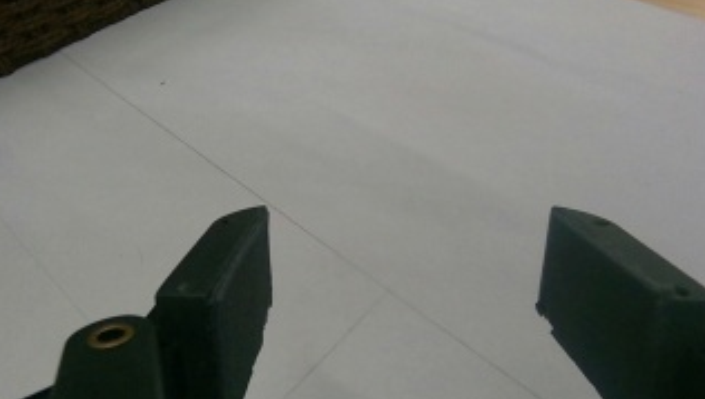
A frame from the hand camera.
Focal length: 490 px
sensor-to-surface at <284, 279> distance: 210 millimeters
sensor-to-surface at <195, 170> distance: 256 millimeters
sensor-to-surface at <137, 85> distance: 306 millimeters
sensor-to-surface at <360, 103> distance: 285 millimeters
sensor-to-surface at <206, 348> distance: 70 millimeters
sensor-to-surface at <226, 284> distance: 73 millimeters
